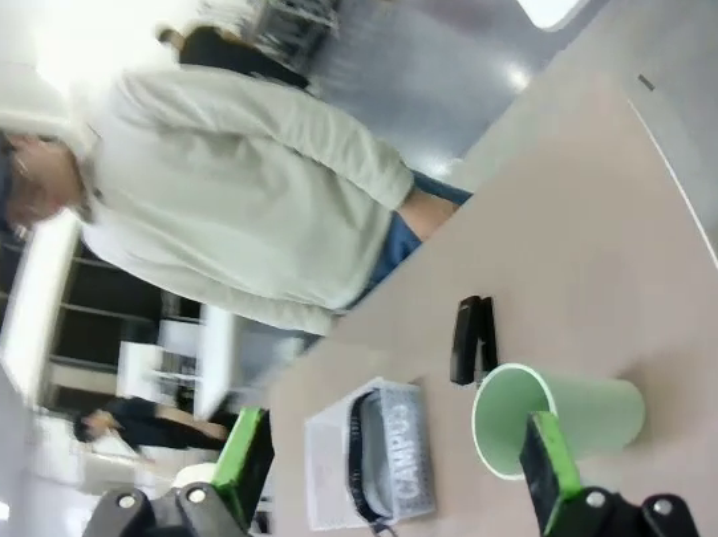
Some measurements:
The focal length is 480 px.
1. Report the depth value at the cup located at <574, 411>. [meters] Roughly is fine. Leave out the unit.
0.31
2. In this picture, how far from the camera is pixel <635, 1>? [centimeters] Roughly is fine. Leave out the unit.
130
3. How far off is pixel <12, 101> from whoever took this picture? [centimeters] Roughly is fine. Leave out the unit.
414
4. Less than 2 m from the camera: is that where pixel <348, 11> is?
No
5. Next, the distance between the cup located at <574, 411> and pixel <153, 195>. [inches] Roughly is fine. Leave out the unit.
28
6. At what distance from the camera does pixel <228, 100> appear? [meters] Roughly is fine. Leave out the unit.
0.71
